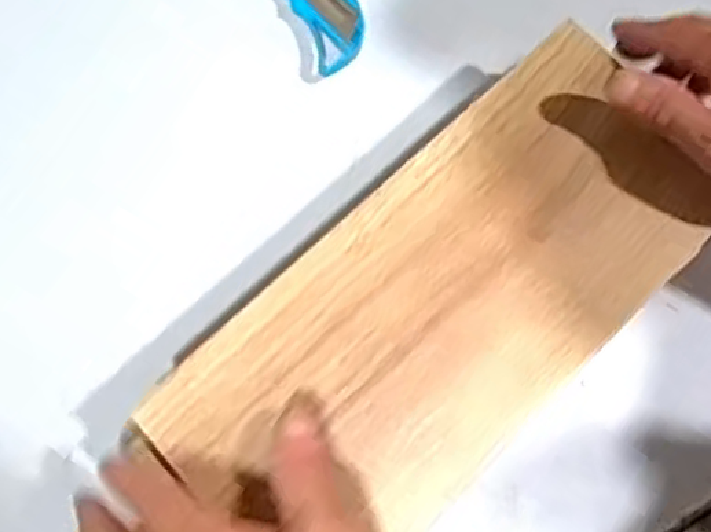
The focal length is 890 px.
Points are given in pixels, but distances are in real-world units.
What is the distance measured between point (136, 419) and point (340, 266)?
0.124 m

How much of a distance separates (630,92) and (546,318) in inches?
4.62

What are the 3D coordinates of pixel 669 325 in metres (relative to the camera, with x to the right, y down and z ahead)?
(0.185, 0.035, 0.516)

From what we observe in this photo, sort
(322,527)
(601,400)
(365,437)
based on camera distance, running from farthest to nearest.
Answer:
(601,400) → (365,437) → (322,527)

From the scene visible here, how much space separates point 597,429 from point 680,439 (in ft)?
0.155

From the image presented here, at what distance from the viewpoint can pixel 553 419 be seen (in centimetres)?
51.8

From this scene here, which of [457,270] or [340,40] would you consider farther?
[340,40]

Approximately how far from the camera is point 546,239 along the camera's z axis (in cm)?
44.2

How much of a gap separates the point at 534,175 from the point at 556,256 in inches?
1.70

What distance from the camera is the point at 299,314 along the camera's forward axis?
1.484ft

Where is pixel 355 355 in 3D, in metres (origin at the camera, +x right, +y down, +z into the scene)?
(0.001, 0.043, 0.448)

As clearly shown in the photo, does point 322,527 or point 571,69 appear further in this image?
point 571,69

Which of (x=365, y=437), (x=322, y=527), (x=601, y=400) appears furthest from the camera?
(x=601, y=400)

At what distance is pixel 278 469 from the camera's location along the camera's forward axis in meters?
0.404

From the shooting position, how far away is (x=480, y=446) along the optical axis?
44.1cm

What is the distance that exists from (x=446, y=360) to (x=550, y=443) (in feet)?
0.372

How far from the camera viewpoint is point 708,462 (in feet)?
1.658

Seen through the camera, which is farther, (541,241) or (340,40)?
(340,40)

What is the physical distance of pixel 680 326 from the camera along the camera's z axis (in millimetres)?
515

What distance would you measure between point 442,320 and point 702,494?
0.193 m

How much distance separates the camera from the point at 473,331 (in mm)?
443

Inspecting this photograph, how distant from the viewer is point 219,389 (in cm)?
45.4

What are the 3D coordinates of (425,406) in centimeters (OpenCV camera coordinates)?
(3.5, 6.8, 44.3)
